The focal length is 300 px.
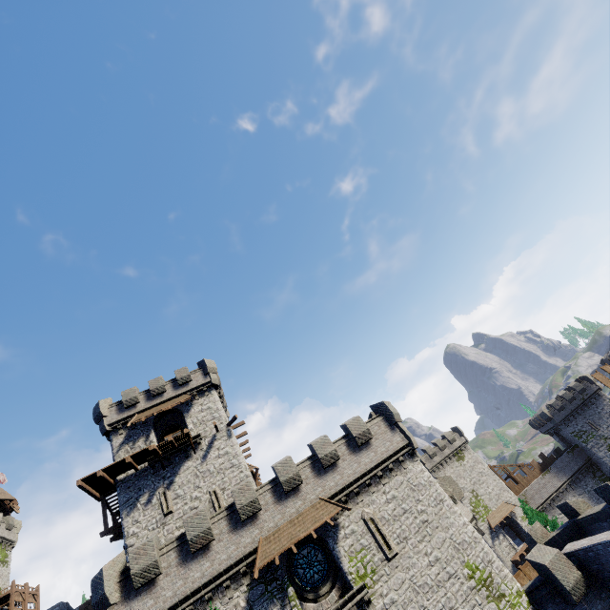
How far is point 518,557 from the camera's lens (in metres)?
42.4

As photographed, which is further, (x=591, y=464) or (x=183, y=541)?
(x=591, y=464)

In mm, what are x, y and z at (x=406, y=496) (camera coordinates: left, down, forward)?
(-6781, 12766, 20375)

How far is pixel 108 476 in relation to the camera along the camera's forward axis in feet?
81.2

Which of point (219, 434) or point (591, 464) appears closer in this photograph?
point (219, 434)

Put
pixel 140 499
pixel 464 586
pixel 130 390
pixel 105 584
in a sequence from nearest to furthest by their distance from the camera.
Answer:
pixel 105 584
pixel 464 586
pixel 140 499
pixel 130 390

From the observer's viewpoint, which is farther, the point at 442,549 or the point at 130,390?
the point at 130,390

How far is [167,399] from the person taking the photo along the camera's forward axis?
30125 millimetres

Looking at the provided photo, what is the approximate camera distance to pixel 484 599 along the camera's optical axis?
16812 millimetres

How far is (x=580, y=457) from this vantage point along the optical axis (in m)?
53.0

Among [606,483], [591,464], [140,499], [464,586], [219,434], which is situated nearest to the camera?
[464,586]

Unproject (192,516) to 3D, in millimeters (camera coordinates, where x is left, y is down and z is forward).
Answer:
(6799, 12708, 18359)

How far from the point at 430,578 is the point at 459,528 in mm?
3485

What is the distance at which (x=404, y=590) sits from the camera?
1698cm

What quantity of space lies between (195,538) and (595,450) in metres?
66.0

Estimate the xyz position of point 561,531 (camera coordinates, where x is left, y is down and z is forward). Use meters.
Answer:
(-17.91, 15.78, 21.27)

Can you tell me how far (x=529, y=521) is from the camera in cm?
3341

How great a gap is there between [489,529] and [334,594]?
4310 cm

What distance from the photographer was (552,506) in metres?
49.9

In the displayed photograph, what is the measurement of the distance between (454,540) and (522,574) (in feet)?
20.9

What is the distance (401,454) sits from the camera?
2203 cm

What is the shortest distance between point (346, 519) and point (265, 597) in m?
5.94

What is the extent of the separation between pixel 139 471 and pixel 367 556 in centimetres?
1933
